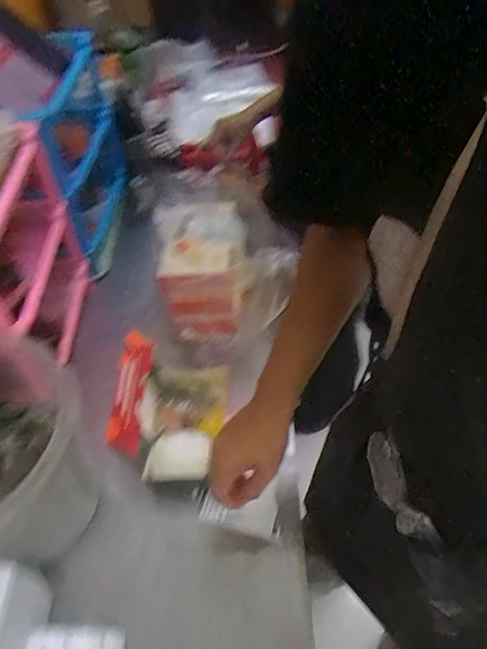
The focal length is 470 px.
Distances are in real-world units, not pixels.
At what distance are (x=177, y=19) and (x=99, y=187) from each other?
2.034 ft

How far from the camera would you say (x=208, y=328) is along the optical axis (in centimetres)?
77.5

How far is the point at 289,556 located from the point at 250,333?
1.125 ft

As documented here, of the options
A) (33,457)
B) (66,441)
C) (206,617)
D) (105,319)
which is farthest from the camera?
(105,319)

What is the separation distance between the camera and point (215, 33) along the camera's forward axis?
132.6 centimetres

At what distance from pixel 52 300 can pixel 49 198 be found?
0.586ft

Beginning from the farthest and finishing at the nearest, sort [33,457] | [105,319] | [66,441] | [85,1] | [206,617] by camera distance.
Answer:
1. [85,1]
2. [105,319]
3. [33,457]
4. [206,617]
5. [66,441]

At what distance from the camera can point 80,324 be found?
84.9 cm

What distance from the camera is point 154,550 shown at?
2.015 feet

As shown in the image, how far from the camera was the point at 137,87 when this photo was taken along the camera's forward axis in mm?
1084

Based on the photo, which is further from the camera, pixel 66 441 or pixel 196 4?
pixel 196 4

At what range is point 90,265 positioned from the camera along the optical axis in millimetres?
911

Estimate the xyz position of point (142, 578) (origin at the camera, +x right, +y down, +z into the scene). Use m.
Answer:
(-0.126, 0.318, 0.586)

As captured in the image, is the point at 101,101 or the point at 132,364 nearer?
the point at 132,364

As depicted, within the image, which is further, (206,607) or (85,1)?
(85,1)

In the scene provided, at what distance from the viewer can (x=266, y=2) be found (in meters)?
1.445

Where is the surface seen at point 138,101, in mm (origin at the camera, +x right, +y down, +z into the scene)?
(-242, -516, 1084)

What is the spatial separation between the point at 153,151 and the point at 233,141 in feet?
0.989

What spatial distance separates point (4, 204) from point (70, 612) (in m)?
0.495

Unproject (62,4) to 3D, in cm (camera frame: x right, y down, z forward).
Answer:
(-40.8, -72.1, 105.5)

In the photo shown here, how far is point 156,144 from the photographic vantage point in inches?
44.53

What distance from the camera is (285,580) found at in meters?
0.597

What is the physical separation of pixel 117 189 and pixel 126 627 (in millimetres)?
821
